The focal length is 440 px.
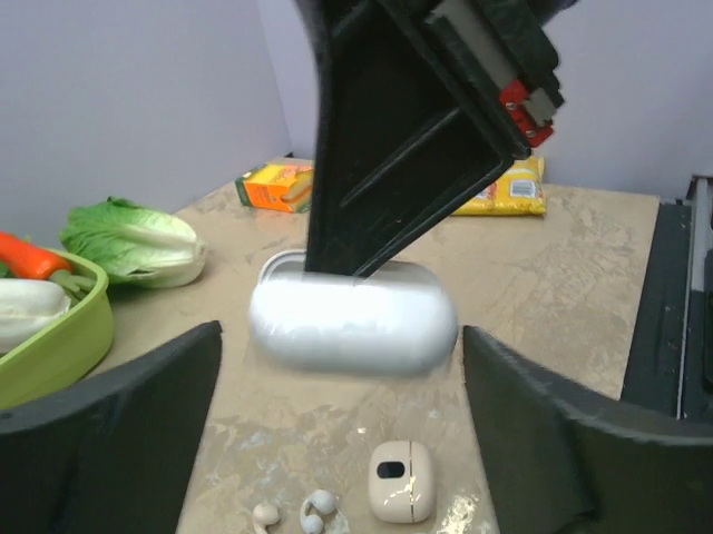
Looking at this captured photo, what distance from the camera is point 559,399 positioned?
3.44 inches

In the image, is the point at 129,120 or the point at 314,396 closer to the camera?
the point at 314,396

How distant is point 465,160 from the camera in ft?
0.453

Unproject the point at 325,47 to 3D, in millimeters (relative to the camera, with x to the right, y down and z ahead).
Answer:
(-11, -63, 121)

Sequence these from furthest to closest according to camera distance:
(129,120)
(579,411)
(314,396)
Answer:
(129,120)
(314,396)
(579,411)

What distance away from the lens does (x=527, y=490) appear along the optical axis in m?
0.095

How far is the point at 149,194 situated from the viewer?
2.350 ft

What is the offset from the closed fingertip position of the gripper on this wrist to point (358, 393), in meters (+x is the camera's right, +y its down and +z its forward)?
(0.003, 0.081, 0.226)

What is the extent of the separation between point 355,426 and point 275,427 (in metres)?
0.067

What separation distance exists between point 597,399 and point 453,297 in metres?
0.376

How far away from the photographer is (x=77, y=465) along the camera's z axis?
0.075 meters

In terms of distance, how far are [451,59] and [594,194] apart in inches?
22.48

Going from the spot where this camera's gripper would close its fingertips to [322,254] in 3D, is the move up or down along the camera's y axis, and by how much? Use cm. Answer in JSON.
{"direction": "up", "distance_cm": 3.0}

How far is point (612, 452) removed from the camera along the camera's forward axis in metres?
0.064

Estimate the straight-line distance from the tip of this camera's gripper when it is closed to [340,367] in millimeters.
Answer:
23

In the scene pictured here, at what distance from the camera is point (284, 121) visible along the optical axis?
3.057ft

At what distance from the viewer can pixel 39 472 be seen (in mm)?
66

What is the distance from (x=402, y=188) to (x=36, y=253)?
491 millimetres

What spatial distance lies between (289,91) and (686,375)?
0.818 metres

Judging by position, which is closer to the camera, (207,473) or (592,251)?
(207,473)

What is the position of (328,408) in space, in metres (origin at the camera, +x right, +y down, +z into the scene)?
(-0.030, 0.116, 0.365)

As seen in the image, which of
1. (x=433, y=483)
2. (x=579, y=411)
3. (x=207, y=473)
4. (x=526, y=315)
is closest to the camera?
(x=579, y=411)

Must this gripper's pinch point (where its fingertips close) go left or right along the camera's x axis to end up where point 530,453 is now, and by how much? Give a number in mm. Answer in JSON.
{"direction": "right", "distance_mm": 44}

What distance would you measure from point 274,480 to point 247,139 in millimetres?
702

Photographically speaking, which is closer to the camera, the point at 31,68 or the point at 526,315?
the point at 526,315

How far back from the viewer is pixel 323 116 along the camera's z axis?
0.426 ft

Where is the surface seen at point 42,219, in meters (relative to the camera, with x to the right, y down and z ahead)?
(-0.444, -0.070, 0.594)
